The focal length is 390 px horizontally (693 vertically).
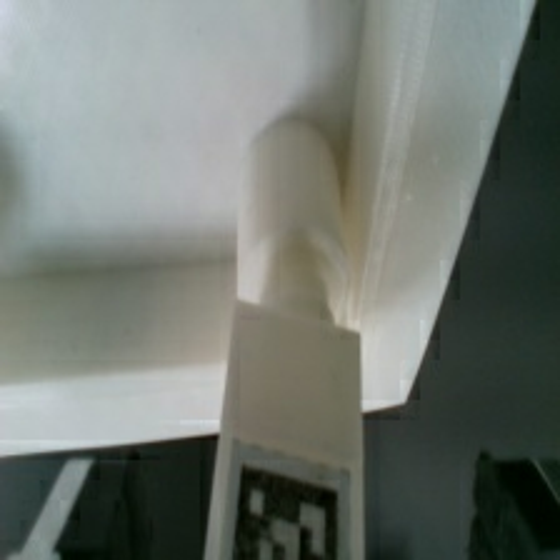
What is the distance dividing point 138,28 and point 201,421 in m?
0.077

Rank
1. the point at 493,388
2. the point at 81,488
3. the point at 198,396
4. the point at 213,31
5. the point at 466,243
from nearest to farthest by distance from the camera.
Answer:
the point at 81,488 < the point at 213,31 < the point at 198,396 < the point at 466,243 < the point at 493,388

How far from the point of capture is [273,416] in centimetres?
8.5

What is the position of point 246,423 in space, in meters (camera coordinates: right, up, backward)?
(-0.008, -0.018, -0.084)

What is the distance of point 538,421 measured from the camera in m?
0.231

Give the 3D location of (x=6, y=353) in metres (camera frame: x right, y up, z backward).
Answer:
(-0.089, -0.014, -0.126)

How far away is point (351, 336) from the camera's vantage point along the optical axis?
3.71 inches

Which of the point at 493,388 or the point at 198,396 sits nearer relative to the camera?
the point at 198,396

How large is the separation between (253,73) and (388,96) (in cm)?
4.1

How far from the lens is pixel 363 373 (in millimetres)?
138

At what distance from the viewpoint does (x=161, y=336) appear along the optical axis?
131 mm

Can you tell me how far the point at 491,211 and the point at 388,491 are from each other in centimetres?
14.7

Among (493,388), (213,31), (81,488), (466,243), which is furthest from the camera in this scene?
(493,388)

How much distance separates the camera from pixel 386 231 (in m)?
0.106

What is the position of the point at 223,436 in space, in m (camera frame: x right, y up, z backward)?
(-0.013, -0.019, -0.085)

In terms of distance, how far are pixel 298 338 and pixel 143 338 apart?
0.206ft

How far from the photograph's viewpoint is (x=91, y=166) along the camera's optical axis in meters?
0.120

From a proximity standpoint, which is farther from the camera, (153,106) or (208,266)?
(208,266)

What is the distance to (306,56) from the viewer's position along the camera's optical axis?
0.109 meters

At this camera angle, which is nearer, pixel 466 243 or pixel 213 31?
pixel 213 31

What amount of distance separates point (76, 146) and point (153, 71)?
2.9 centimetres

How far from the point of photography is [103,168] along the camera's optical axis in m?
0.121
